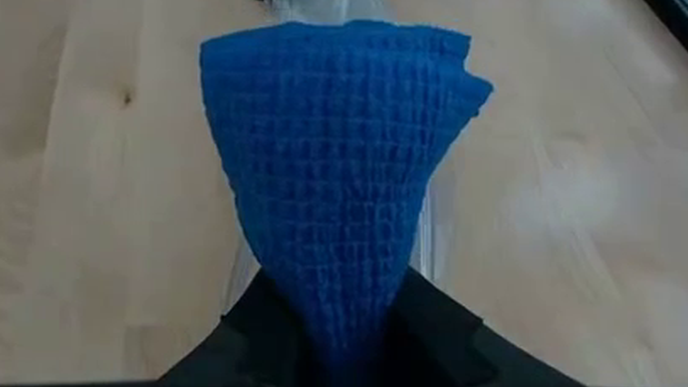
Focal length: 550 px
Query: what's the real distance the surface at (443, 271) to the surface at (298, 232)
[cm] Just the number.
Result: 20.8
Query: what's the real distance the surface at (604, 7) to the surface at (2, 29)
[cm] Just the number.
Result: 46.6
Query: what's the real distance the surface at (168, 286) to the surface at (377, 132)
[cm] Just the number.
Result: 17.6
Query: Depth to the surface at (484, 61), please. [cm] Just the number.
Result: 39.4
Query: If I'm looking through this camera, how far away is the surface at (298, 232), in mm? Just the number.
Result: 79
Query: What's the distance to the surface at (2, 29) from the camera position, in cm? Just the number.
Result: 27.9
